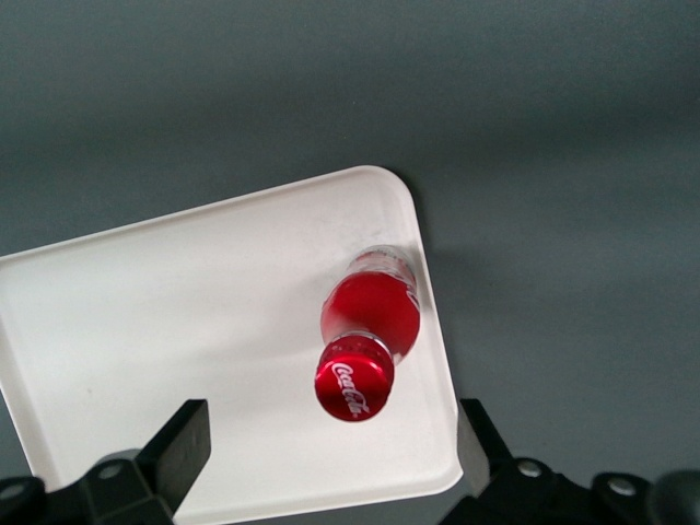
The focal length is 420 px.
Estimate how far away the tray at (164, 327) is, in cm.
35.8
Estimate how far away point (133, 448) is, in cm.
36.2
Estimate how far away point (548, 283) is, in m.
0.312
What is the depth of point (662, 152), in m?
0.290
